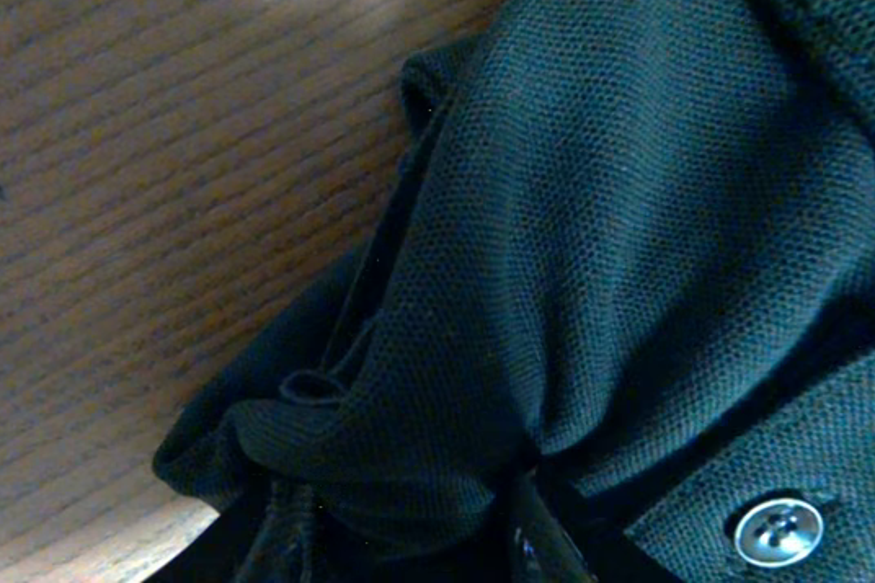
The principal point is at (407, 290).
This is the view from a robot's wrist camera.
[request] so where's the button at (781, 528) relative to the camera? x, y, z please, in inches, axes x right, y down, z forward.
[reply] 2.6, 1.7, 3.6
